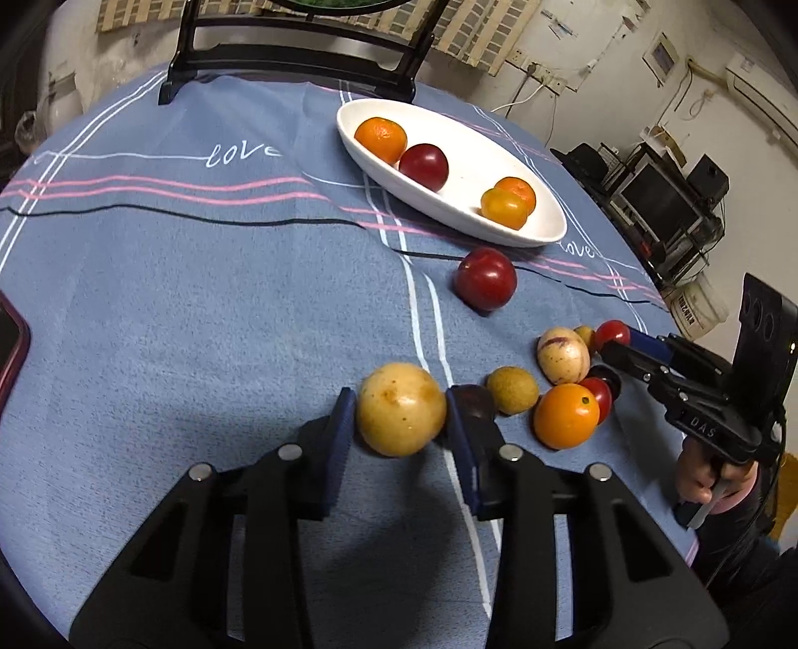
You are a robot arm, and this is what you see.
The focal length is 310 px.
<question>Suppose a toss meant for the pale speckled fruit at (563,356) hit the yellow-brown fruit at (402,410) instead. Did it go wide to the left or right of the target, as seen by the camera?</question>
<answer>Left.</answer>
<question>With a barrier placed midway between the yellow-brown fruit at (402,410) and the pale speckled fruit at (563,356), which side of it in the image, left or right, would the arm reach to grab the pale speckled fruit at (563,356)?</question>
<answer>Right.</answer>
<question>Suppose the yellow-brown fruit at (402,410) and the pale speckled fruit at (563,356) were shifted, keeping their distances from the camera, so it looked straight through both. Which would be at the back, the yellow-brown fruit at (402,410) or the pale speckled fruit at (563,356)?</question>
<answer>The pale speckled fruit.</answer>
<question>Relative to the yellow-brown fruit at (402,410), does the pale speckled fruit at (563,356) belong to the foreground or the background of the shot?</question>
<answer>The background.</answer>
